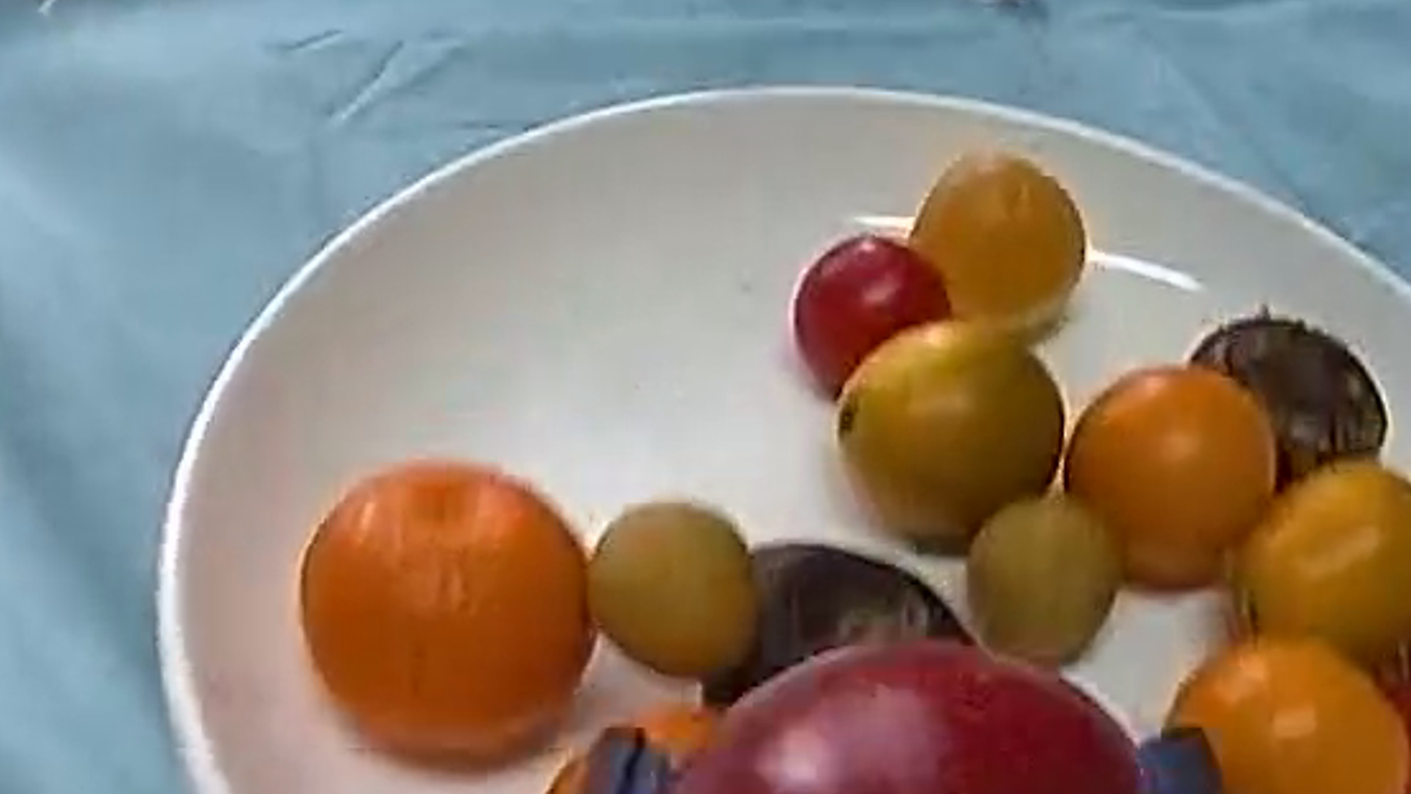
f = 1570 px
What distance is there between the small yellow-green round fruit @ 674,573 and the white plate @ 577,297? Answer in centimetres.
11 centimetres
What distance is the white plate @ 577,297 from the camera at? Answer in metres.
0.31 metres
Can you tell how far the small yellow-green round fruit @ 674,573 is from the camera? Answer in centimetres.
22 centimetres
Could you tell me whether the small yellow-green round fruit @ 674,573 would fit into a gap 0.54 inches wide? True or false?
false
